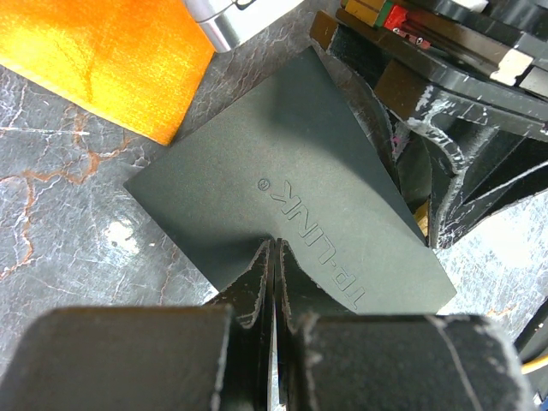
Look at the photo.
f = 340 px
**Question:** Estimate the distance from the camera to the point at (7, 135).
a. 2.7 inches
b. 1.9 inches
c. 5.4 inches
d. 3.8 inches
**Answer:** c. 5.4 inches

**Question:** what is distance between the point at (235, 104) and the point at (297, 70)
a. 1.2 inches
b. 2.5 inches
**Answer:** a. 1.2 inches

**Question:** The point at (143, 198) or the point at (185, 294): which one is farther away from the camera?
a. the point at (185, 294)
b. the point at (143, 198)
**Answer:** a. the point at (185, 294)

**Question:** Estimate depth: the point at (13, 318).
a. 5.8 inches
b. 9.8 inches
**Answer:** a. 5.8 inches

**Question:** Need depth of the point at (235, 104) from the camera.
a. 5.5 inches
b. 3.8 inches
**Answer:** a. 5.5 inches

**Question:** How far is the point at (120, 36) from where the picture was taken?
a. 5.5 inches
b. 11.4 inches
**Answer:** a. 5.5 inches

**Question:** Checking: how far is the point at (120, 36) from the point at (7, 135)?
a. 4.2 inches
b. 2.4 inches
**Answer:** b. 2.4 inches

